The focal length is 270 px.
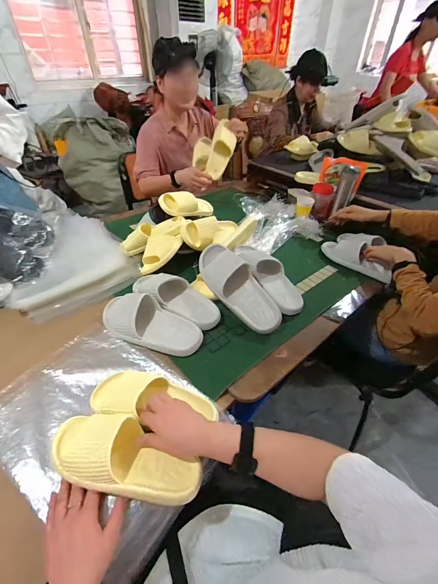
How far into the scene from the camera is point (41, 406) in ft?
1.81

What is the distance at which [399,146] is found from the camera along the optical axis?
1.40 metres

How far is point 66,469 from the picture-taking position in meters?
0.43

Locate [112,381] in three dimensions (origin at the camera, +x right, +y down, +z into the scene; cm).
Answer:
(-21.8, 18.3, 56.2)

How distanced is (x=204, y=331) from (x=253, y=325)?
12.5 centimetres

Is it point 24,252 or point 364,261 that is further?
point 364,261

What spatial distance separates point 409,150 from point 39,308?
5.713ft

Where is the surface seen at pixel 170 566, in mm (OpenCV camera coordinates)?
(-82, 463, 464)

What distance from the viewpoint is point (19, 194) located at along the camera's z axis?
1.09 m

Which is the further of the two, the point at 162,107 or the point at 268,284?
the point at 162,107

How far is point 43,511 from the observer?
16.60 inches

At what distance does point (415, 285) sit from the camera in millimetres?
778

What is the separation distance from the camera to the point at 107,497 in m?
0.44

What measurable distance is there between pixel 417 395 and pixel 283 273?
3.705 ft

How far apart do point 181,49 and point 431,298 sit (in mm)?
1319

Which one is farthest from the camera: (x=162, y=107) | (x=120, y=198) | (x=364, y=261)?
(x=120, y=198)

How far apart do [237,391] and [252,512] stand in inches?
8.33

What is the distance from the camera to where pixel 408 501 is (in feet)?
0.99

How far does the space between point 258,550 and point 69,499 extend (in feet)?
1.05

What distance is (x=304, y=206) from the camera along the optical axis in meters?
1.27

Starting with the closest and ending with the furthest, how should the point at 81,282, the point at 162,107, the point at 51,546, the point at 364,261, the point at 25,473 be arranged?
the point at 51,546
the point at 25,473
the point at 81,282
the point at 364,261
the point at 162,107

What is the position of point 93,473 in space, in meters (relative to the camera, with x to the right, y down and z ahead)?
(-0.191, 0.276, 0.418)
